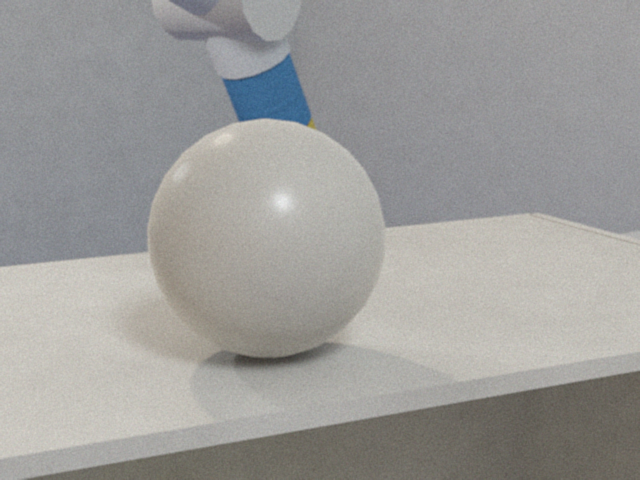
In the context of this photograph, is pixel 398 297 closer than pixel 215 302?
No

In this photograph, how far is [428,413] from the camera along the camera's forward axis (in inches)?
21.27

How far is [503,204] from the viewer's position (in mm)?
3294

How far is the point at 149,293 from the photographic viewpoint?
0.406m

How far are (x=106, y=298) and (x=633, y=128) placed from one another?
8.682 ft

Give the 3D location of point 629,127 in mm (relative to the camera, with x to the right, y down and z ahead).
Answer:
(768, -279, 2899)

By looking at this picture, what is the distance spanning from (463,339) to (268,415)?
83 millimetres

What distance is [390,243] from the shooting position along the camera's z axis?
48.5cm

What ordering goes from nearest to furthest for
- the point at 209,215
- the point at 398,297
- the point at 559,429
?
the point at 209,215, the point at 398,297, the point at 559,429

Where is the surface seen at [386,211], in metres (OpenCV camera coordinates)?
(0.212, -0.091, 3.731)

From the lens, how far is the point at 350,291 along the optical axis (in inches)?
12.20

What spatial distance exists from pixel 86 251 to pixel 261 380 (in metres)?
3.435

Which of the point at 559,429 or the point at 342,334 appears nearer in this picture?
the point at 342,334

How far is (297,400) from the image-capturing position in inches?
11.63

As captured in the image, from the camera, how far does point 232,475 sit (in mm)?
503

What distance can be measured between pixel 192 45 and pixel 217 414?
357.5 cm

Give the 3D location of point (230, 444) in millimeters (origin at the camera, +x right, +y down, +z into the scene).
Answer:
(-38, 87, 500)

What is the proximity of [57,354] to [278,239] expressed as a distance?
0.083 m

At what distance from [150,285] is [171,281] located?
109 millimetres

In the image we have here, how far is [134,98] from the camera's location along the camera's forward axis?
12.089 feet

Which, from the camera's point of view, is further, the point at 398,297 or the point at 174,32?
the point at 174,32

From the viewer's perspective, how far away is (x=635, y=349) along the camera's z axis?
33.5 centimetres

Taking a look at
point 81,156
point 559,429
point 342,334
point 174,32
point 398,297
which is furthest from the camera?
point 81,156
